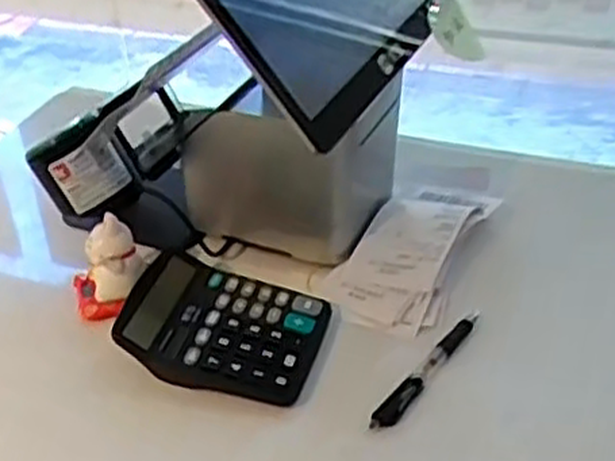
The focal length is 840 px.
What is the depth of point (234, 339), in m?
0.622
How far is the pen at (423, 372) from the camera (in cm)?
61.3
